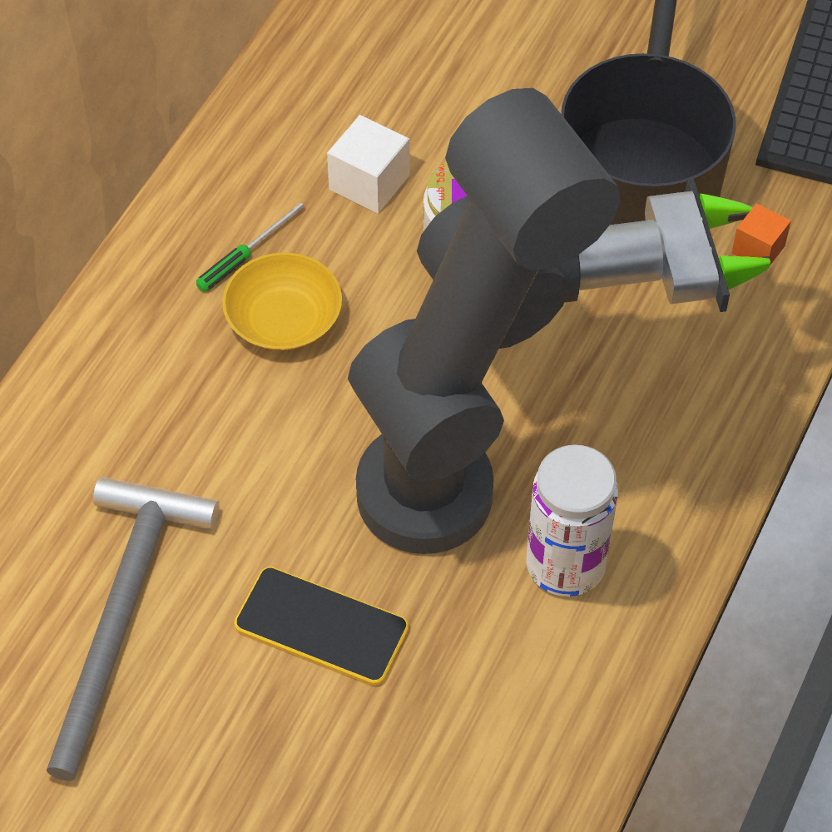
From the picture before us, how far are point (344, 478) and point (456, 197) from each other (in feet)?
0.94

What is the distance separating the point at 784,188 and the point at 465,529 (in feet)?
1.73

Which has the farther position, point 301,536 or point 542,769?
point 301,536

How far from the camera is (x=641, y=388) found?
193.3cm

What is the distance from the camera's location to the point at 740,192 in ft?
6.77

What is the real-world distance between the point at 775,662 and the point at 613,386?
965 millimetres

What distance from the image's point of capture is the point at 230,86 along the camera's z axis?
214.1cm

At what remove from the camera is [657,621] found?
179.9cm

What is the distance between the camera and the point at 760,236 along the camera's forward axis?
1795 mm

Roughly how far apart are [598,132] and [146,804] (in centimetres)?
83.8

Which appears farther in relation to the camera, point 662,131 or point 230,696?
point 662,131

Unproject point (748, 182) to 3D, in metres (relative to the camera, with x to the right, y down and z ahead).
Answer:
(0.335, -0.236, 2.070)

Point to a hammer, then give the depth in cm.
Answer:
(121, 601), 178.1 cm

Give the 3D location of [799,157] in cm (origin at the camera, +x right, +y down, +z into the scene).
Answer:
(38.7, -26.0, 206.6)

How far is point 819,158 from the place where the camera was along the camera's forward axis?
206.6cm

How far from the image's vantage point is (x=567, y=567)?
1.76m

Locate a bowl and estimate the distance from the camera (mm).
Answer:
[282, 300], 1984 mm

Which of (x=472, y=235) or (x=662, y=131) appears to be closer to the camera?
(x=472, y=235)

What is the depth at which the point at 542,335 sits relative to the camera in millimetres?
1967
